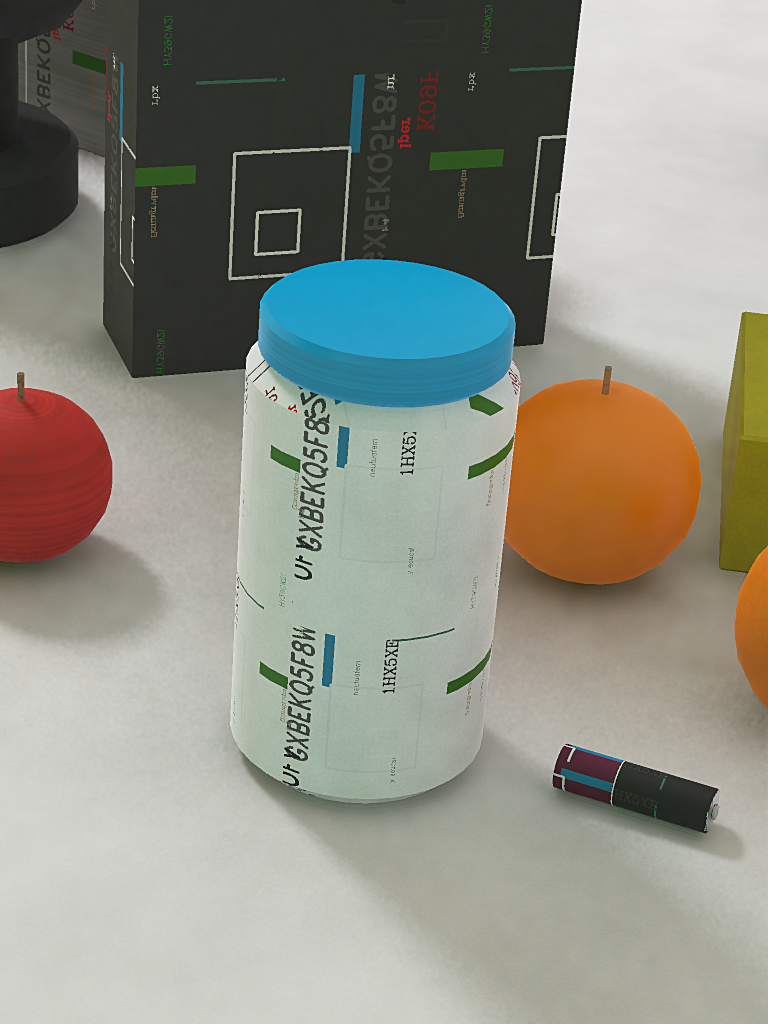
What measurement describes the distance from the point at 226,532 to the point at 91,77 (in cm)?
39.9

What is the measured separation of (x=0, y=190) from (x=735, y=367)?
35.4 centimetres

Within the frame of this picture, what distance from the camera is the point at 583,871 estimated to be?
685 millimetres

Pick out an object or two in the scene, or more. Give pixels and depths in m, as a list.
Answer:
- battery [636,788]: 0.705 m

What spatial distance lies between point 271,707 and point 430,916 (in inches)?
3.22

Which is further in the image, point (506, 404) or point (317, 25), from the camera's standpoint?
point (317, 25)

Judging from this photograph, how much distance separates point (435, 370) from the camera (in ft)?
2.085

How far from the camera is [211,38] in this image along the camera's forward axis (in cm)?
89.5

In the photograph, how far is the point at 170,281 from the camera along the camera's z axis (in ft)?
3.083

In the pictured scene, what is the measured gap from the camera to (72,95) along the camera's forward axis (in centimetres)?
117.7

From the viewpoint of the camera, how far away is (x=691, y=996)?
25.14 inches

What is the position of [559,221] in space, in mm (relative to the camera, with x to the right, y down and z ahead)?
(88, -145, 1146)

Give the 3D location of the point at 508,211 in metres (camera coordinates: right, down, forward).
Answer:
(0.053, -0.128, 0.976)

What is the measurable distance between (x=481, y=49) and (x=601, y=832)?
14.56 inches

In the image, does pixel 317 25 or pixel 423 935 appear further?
pixel 317 25

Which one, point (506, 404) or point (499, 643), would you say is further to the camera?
point (499, 643)

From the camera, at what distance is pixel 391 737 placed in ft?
2.261

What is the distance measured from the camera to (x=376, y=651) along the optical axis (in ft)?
2.209
